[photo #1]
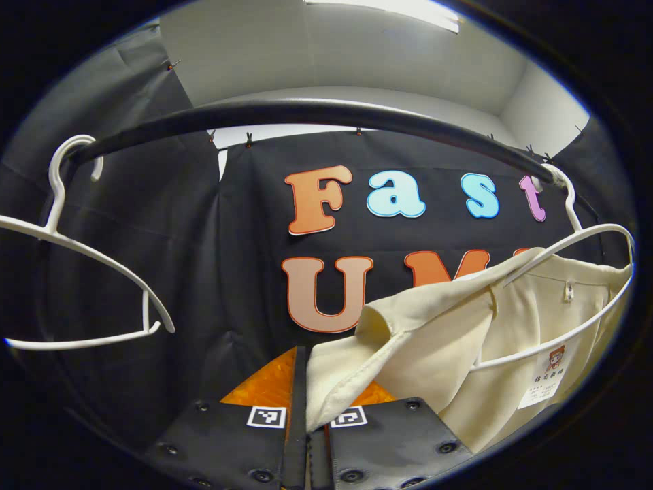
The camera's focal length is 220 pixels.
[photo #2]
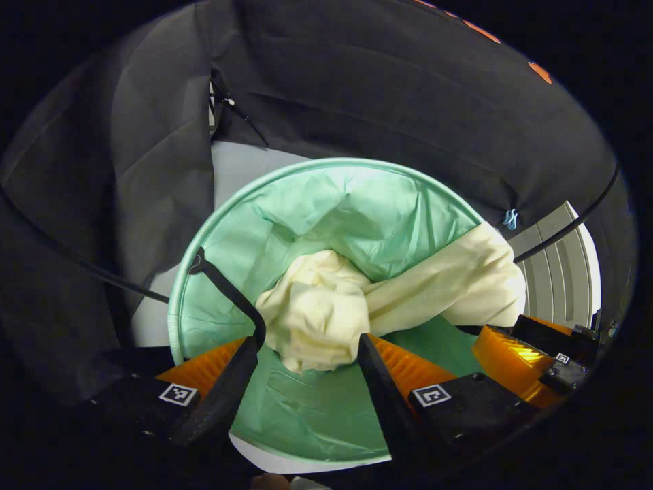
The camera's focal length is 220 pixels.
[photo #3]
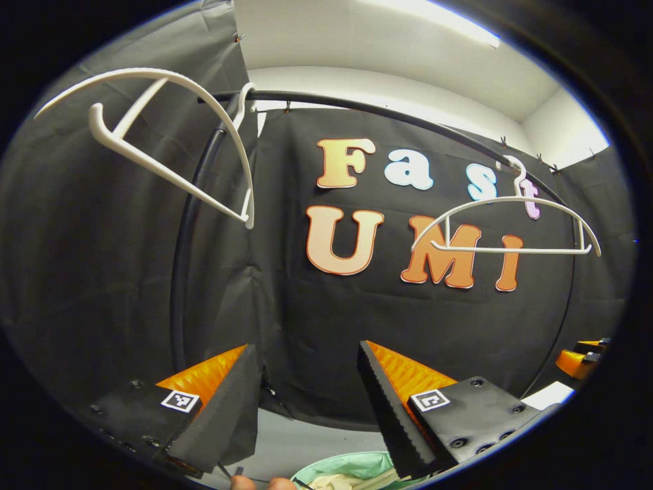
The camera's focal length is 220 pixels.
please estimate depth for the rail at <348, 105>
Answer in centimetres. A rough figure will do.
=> 22
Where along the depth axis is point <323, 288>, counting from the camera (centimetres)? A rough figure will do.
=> 84
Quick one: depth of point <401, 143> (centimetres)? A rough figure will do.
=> 91
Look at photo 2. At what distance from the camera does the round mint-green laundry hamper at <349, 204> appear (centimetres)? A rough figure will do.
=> 28
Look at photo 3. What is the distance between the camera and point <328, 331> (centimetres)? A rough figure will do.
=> 82
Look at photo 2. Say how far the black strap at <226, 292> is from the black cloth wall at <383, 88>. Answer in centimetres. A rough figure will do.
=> 80
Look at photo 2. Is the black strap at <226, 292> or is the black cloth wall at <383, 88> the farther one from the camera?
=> black cloth wall
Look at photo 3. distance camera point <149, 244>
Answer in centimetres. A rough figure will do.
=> 39
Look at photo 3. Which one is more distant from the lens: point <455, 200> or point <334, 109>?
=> point <334, 109>
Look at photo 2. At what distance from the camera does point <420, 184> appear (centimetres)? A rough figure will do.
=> 27
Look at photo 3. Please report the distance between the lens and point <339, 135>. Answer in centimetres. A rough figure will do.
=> 95
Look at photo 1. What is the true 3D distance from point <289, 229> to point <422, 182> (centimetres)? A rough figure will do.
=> 57
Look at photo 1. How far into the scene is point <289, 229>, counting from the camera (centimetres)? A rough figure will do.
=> 80
